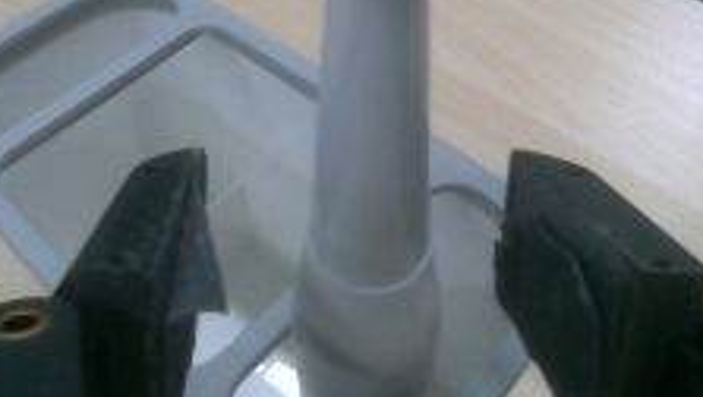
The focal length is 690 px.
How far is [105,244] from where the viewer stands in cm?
7.5

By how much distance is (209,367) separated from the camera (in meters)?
0.120

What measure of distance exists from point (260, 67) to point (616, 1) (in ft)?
0.794

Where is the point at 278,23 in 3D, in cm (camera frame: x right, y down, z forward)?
(-3.7, -8.9, 34.3)

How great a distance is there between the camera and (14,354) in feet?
0.197

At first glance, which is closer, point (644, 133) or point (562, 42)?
point (644, 133)

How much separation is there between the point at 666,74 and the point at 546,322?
0.883 ft

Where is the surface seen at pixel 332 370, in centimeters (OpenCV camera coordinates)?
(-0.3, 2.7, 11.0)

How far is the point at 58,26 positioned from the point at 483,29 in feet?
0.715

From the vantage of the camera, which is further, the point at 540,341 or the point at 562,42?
the point at 562,42

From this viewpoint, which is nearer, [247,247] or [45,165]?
[45,165]

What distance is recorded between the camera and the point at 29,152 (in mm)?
152

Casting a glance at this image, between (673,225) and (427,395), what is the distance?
0.628ft

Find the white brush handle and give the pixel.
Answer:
(376,92)

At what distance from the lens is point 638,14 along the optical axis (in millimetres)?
344

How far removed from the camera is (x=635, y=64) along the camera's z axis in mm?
324

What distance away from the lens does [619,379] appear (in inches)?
2.98

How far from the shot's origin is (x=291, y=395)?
123 mm
